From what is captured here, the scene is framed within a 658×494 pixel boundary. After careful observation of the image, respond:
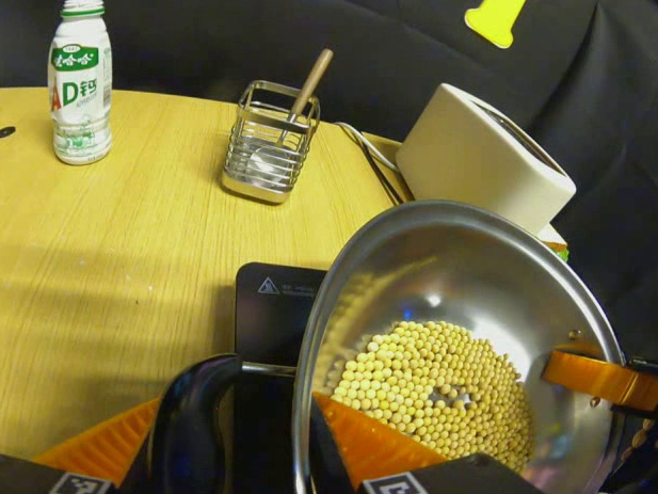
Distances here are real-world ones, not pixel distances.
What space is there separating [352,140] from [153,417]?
20.72 inches

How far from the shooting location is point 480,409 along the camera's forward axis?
20.8cm

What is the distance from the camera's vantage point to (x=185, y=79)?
1.617 ft

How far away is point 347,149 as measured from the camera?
1.652 ft

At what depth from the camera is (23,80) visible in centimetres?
35.0

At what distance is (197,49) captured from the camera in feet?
1.502

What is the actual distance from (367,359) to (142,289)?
0.172m

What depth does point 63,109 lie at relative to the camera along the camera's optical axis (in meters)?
0.222

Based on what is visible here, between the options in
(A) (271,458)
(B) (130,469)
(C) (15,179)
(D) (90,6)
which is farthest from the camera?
(C) (15,179)

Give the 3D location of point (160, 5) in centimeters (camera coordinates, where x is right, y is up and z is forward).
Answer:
(-23.6, 45.2, 37.1)

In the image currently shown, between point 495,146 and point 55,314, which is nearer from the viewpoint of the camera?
point 55,314

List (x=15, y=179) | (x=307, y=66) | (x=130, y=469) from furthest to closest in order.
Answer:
(x=307, y=66)
(x=15, y=179)
(x=130, y=469)

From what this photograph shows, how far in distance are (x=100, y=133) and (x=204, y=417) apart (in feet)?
1.073

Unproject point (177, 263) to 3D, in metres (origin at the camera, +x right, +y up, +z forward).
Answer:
(-0.121, -0.015, 0.254)

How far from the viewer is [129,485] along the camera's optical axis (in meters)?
0.057

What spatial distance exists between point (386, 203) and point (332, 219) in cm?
10.2

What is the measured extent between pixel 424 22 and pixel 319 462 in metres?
0.722

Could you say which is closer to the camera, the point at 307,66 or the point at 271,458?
the point at 271,458

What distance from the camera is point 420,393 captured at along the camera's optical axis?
206mm

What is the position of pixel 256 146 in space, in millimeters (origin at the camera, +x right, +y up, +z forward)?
(-70, 116, 328)

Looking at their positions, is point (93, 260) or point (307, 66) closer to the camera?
point (93, 260)

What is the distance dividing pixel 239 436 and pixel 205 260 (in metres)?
0.172

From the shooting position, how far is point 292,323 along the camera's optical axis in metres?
0.197
